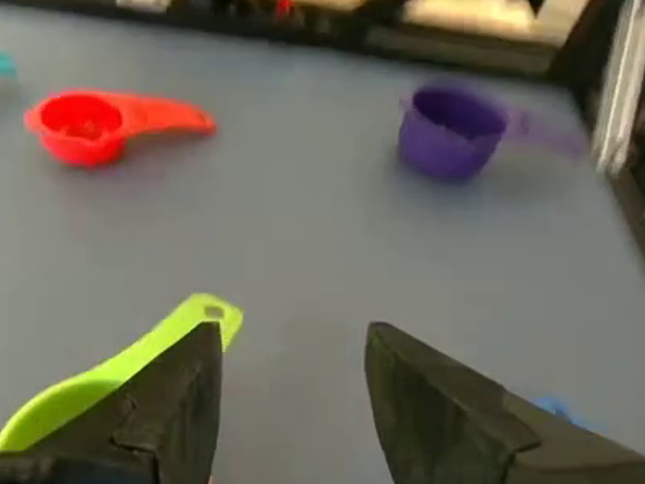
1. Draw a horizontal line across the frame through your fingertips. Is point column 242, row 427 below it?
Yes
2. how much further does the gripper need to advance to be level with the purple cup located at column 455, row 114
32.5 cm
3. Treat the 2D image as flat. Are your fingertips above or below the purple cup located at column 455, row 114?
Below
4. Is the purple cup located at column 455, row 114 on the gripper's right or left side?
Right
